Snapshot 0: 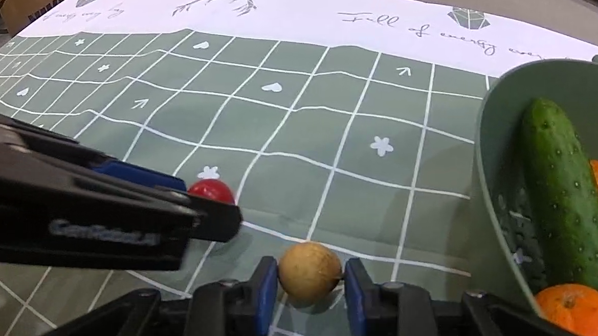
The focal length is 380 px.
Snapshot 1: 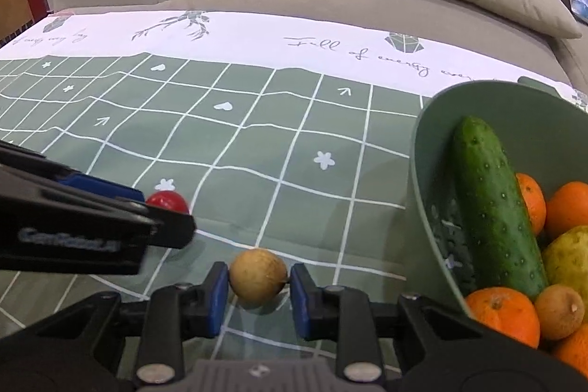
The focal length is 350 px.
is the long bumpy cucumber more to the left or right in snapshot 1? right
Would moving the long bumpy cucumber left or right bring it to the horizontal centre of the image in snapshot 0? left
